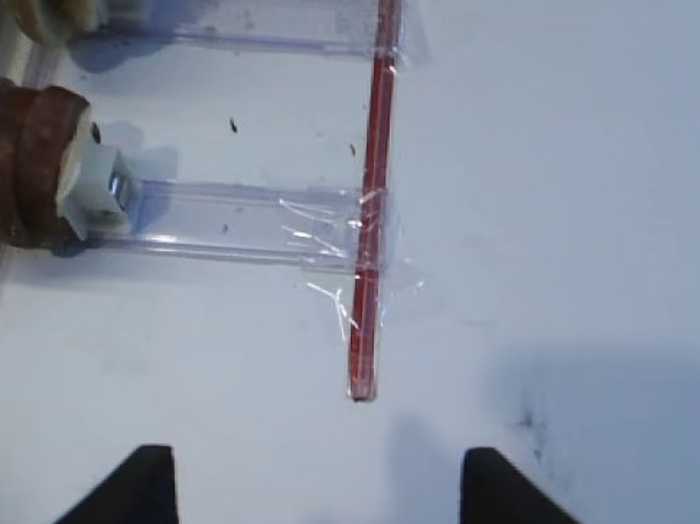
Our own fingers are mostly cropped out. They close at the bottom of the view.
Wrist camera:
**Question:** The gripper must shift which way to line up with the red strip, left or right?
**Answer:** Right, that's it.

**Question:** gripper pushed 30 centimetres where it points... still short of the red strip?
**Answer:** no

